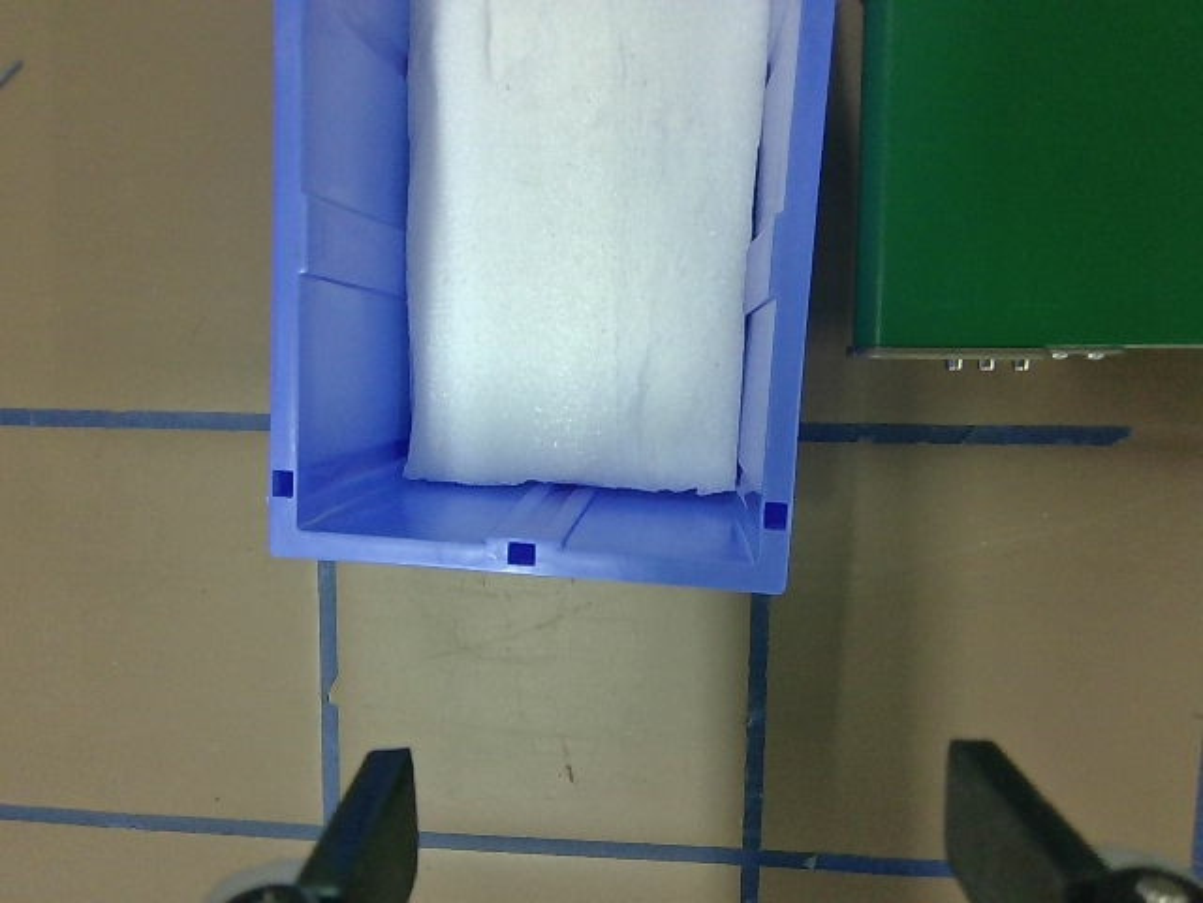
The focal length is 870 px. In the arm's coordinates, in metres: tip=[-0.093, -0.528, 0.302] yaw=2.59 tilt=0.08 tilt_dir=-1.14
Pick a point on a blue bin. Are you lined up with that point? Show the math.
Blue bin: at (344, 506)
Going straight down, the gripper lands at: (674, 575)
Gap right in the picture ≈ -0.142 m
Gap up in the picture ≈ 0.022 m
Picture right, in the arm's axes = (cos(yaw), sin(yaw)) = (cos(2.59), sin(2.59)) = (-0.852, 0.524)
Picture up, in the arm's axes = (-sin(yaw), cos(yaw)) = (-0.524, -0.852)
Move = gap right · picture right + gap up · picture up = -0.142 · (-0.852, 0.524) + 0.022 · (-0.524, -0.852) = (0.109, -0.093) m
Goal = tip + move = (-0.093, -0.528) + (0.109, -0.093) = (0.016, -0.621) m
Distance to move = √(0.109² + (-0.093)²) = 0.143 m
Lined up (within 0.02 m)? 0.143 ≥ 0.02, so no
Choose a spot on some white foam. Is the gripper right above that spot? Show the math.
White foam: at (587, 130)
Going straight down, the gripper lands at: (674, 575)
Gap right in the picture ≈ -0.040 m
Gap up in the picture ≈ 0.195 m
Picture right, in the arm's axes = (cos(yaw), sin(yaw)) = (cos(2.59), sin(2.59)) = (-0.852, 0.524)
Picture up, in the arm's axes = (-sin(yaw), cos(yaw)) = (-0.524, -0.852)
Move = gap right · picture right + gap up · picture up = -0.040 · (-0.852, 0.524) + 0.195 · (-0.524, -0.852) = (-0.068, -0.187) m
Goal = tip + move = (-0.093, -0.528) + (-0.068, -0.187) = (-0.161, -0.715) m
Distance to move = √((-0.068)² + (-0.187)²) = 0.199 m
Lined up (within 0.02 m)? 0.199 ≥ 0.02, so no
